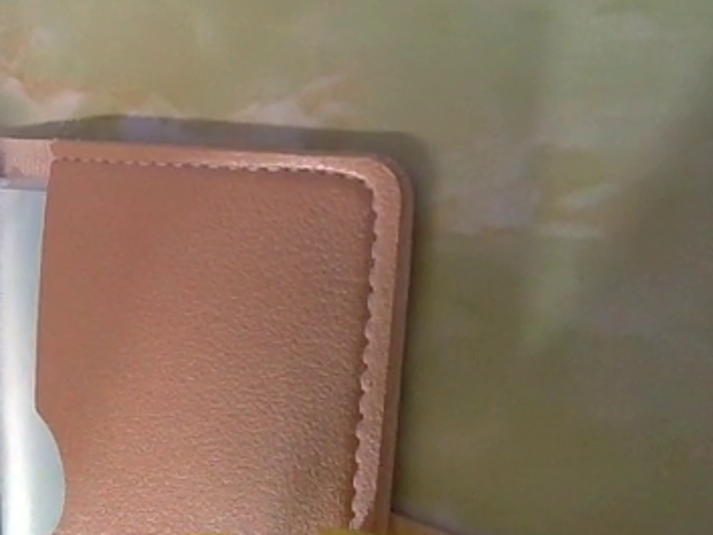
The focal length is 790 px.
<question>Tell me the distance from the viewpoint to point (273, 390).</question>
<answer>98 mm</answer>
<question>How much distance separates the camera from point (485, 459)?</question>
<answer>88 mm</answer>
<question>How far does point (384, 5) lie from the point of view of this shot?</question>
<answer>90 mm</answer>
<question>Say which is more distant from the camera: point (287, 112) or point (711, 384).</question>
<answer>point (287, 112)</answer>
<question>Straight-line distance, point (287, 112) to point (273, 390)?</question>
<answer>35 mm</answer>
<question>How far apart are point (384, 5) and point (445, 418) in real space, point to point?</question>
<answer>47 mm</answer>
